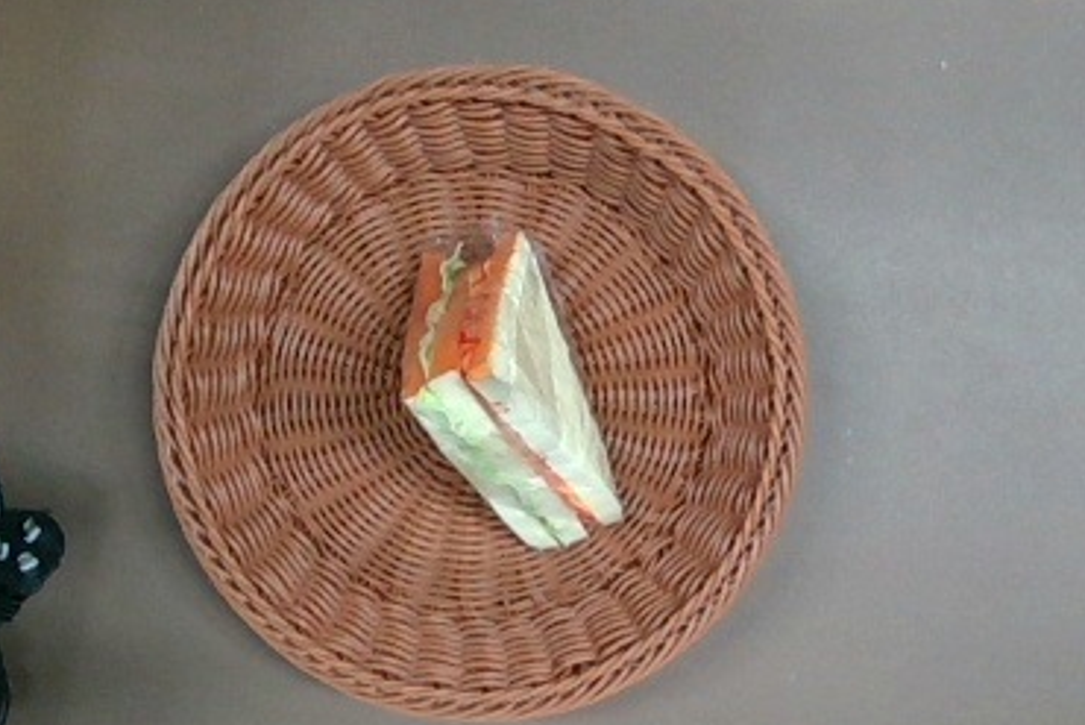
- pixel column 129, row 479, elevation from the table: 0.0 inches
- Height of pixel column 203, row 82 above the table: 0.0 inches
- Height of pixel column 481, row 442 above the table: 4.2 inches
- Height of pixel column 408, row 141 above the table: 1.3 inches
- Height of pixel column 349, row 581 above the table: 0.7 inches
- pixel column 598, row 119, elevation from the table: 2.2 inches
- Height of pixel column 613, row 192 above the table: 0.9 inches
